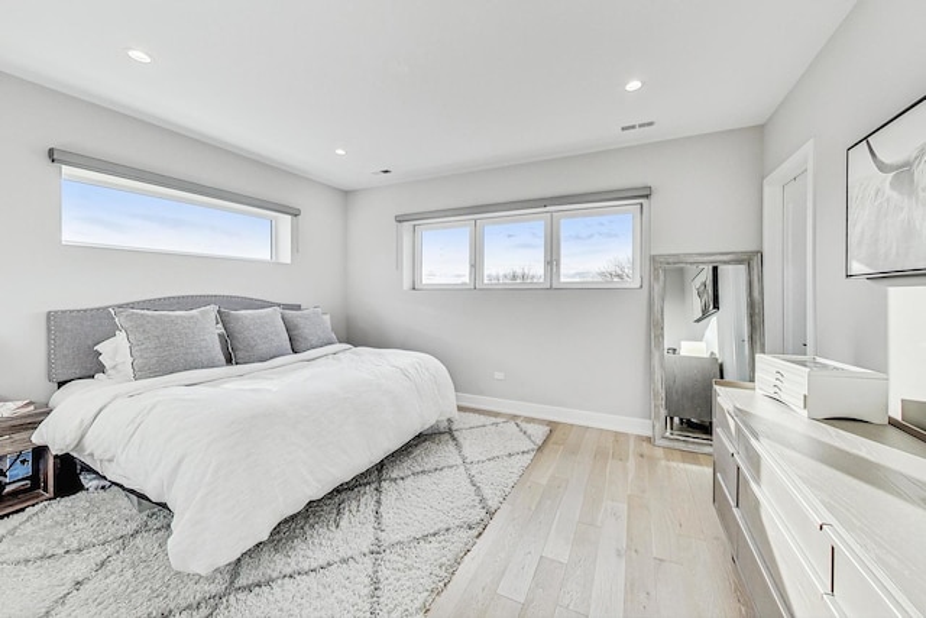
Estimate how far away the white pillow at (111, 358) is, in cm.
242.8
